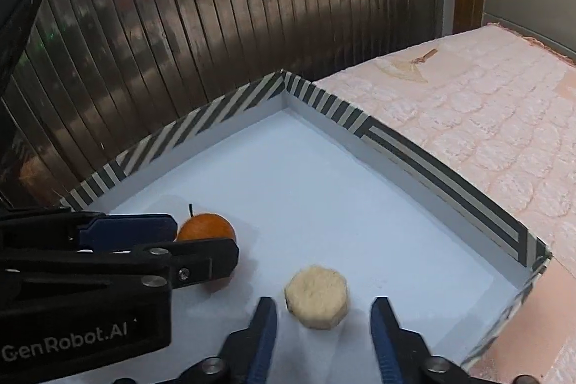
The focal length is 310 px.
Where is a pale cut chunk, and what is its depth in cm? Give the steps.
Position in the image: (317, 297)
Edge pixels: (285, 297), (347, 297)
Size in the image = 347 − 285 = 62 px
Actual size ≈ 2.7 cm
Depth = focal length × actual size / size in the image = 310 × 2.7 / 62 = 13.5 cm
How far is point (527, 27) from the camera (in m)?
0.43
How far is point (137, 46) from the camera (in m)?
0.25
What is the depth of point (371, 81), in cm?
26.8
